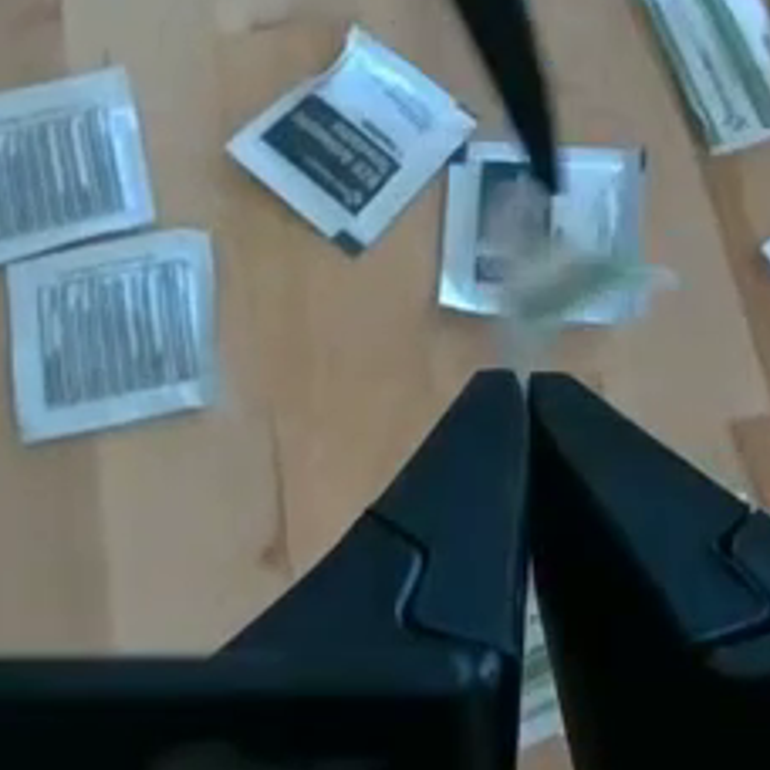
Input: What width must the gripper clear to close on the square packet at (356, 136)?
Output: 56 mm.
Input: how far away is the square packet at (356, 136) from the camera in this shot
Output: 317 mm.
